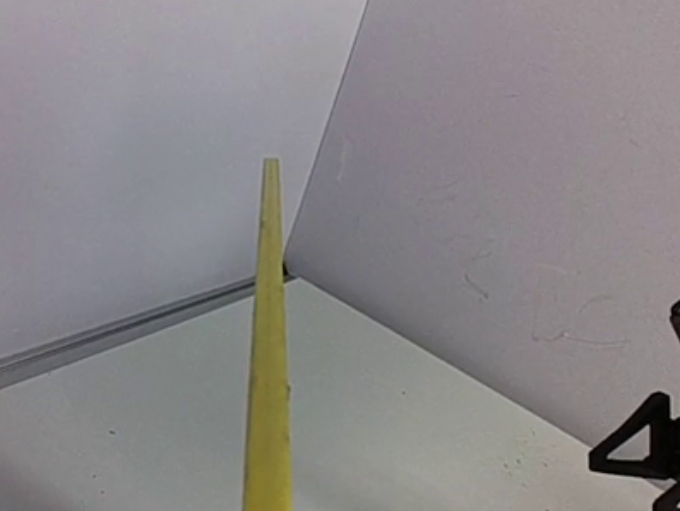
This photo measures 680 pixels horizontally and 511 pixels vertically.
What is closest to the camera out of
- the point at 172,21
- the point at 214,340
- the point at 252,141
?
the point at 172,21

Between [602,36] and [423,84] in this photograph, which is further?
[423,84]

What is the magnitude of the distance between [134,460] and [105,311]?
0.239m

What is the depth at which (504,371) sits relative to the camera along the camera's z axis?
0.825 metres

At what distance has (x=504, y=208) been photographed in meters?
0.791

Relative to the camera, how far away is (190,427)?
0.517 m

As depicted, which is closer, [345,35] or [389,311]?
[345,35]

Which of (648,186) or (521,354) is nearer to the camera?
(648,186)

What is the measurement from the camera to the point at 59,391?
0.488m

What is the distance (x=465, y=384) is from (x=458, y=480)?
0.696 ft

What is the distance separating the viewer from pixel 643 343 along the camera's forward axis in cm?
72.1

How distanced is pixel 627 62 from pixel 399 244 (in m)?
0.422

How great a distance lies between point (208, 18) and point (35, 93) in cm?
21.7

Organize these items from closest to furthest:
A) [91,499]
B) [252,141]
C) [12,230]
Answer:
[91,499], [12,230], [252,141]

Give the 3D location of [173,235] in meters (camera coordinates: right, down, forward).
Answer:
(-0.203, -0.025, 0.693)

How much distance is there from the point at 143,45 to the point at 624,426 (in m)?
0.535

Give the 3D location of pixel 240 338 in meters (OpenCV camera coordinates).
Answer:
(-0.119, 0.100, 0.690)

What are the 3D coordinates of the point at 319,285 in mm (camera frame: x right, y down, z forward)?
(-34, 49, 955)

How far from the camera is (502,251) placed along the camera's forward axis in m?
0.801

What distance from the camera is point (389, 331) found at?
0.850 m

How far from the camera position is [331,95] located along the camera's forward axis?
0.871m

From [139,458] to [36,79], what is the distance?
339 millimetres

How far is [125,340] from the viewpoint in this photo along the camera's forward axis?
0.616 m
